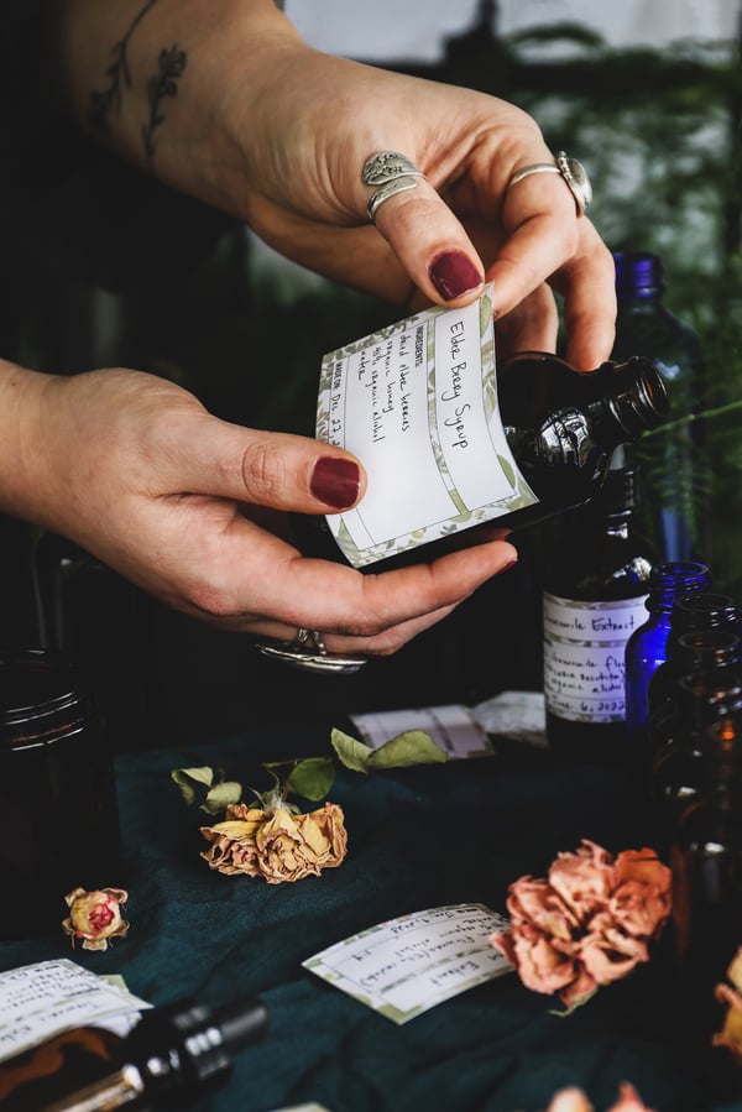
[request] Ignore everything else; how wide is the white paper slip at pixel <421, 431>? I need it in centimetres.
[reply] 5.1 cm
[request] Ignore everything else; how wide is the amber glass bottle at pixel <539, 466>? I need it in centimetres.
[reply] 4.5 cm
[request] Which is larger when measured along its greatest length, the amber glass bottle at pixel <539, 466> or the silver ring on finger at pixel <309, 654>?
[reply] the amber glass bottle
